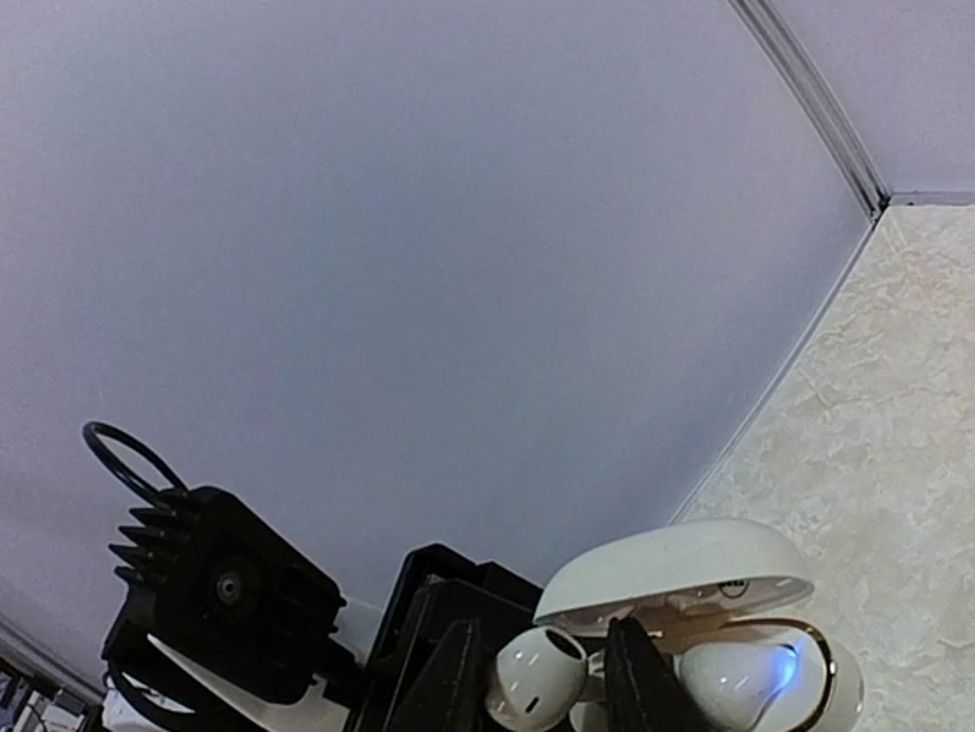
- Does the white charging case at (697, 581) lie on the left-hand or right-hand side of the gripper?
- right
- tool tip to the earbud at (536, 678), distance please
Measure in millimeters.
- around 10 mm
